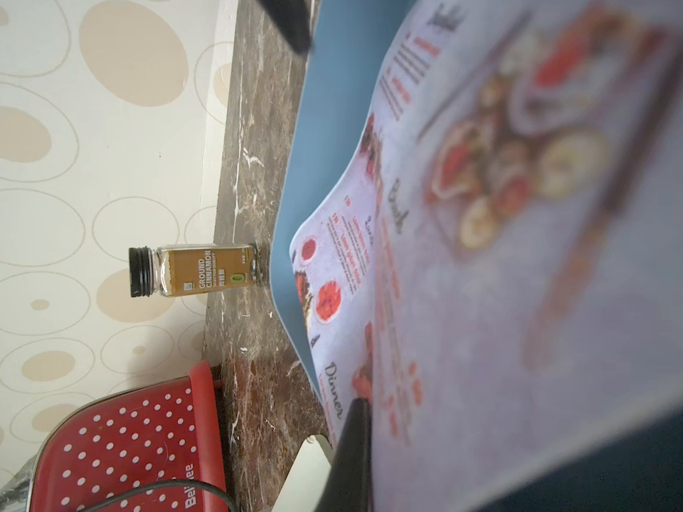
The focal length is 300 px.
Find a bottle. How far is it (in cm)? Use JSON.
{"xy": [174, 270], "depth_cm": 27.0}
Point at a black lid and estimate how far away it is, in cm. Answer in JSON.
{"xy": [138, 253], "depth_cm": 26.0}
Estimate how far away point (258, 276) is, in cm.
31.5
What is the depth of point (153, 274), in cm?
26.3
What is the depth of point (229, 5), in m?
0.385
